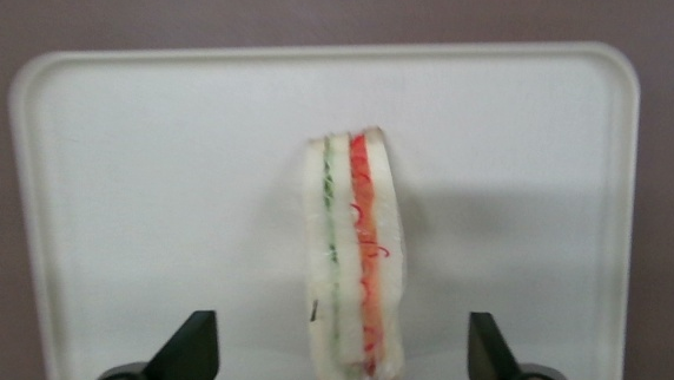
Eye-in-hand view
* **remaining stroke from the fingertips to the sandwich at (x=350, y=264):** 6 cm.
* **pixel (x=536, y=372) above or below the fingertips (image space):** Below.
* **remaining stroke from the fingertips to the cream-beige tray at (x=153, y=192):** 13 cm.
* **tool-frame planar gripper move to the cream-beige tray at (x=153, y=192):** Left: 13 cm / up: 2 cm.
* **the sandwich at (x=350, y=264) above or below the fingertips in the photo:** Above.
